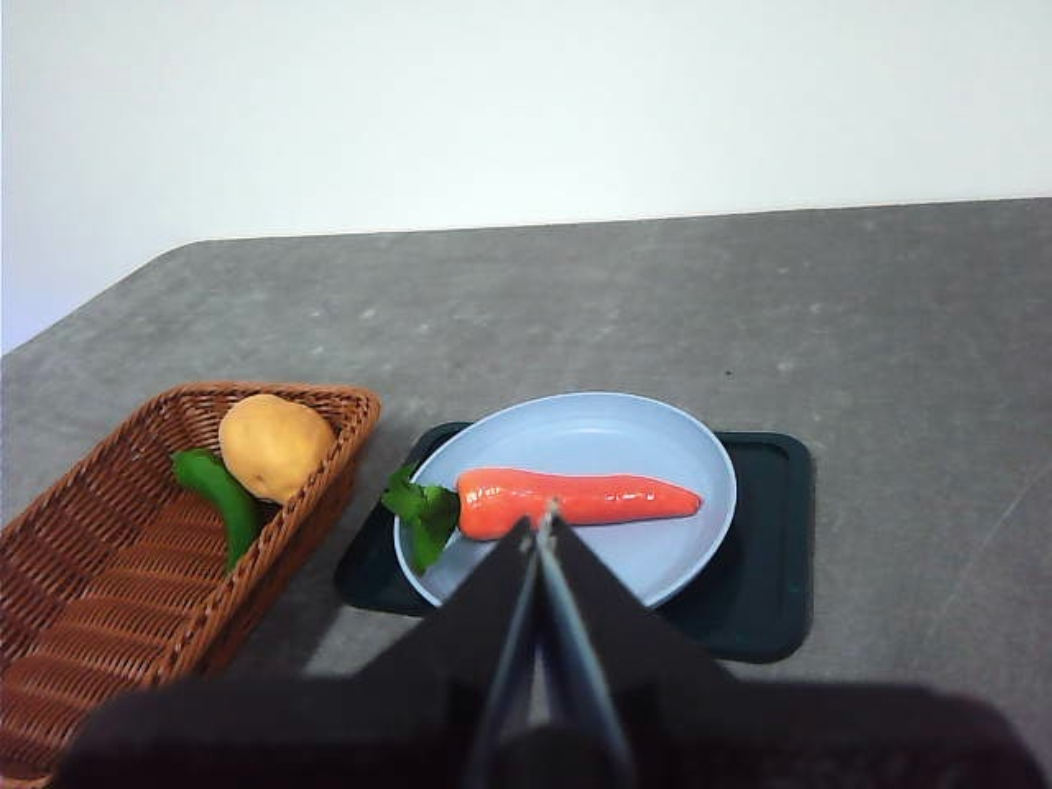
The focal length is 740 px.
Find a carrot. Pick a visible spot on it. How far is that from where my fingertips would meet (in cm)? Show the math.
Where the fingertips would meet: at (545, 570), depth ≈ 12.3 cm
Carrot: at (498, 497), depth ≈ 40.8 cm
Forward = object depth - fingertip depth = 40.8 - 12.3 = 28.5 cm
Right of the fingertips ≈ -2.3 cm
Down from the fingertips ≈ 2.8 cm
Distance = √(forward² + right² + down²) = √(28.5² + (-2.3)² + 2.8²) = 28.7 cm
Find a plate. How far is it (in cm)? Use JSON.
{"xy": [582, 431], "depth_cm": 48.3}
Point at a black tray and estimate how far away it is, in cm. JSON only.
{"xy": [747, 604], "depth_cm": 36.7}
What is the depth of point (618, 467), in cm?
45.7
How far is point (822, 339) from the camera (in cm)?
54.2
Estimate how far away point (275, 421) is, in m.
0.46
